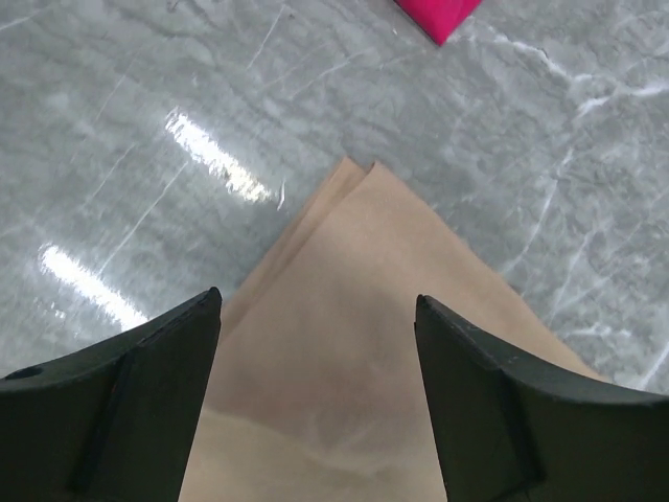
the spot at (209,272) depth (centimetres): 19.3
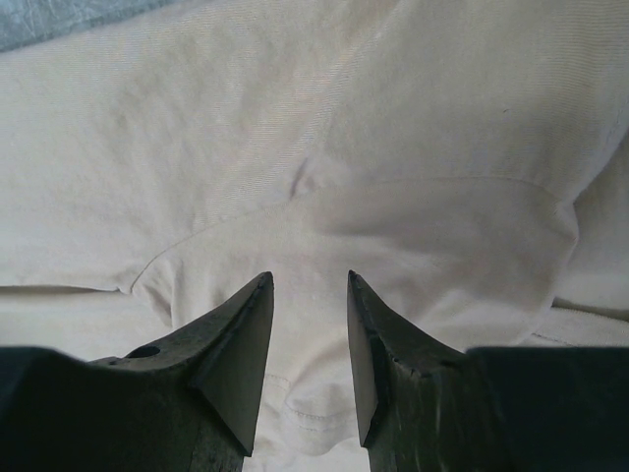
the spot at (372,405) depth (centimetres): 7.7
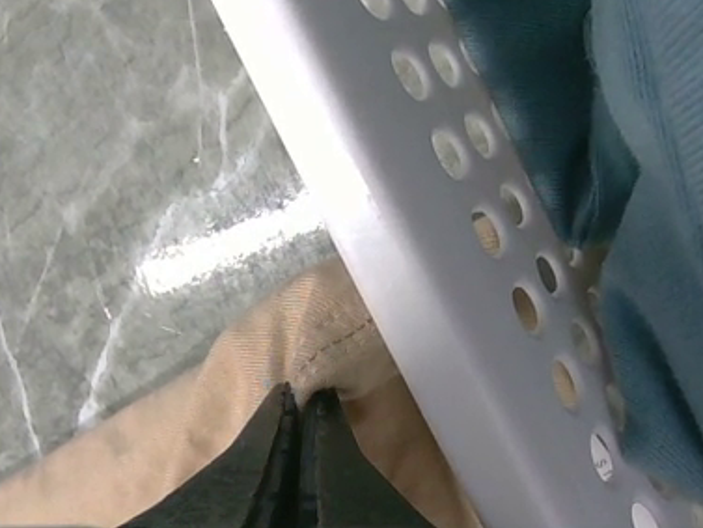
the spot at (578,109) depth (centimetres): 11.5
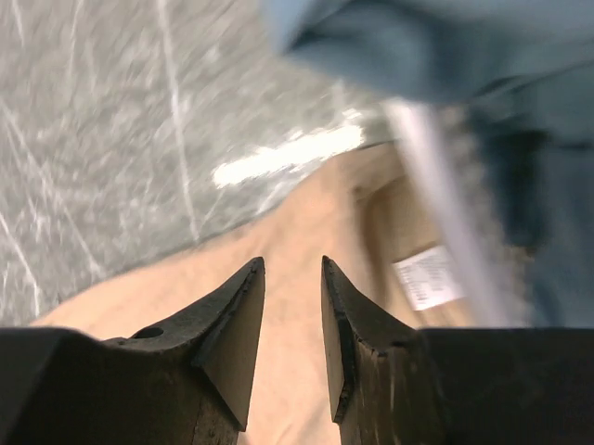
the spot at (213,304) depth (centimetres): 9.5
